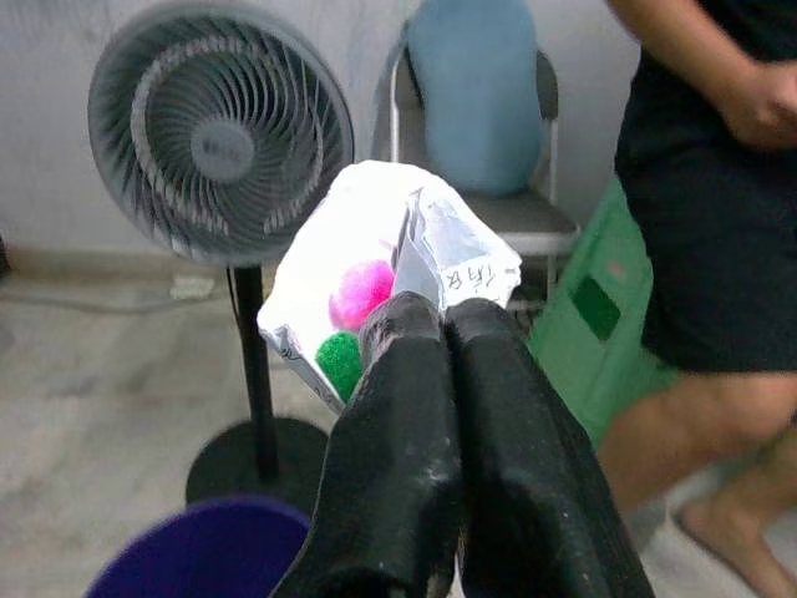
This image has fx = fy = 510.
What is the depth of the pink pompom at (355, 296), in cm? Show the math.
Actual span: about 2.1 cm
Edge pixels: (333, 321), (387, 263)
Span in the image = sqrt((387 - 333)^2 + (321 - 263)^2) = 79 px
Distance = focal length * actual span / span in the image = 510 * 2.1 / 79 = 13.6 cm
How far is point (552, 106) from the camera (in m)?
1.157
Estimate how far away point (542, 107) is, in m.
1.146
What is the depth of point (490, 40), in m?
1.066
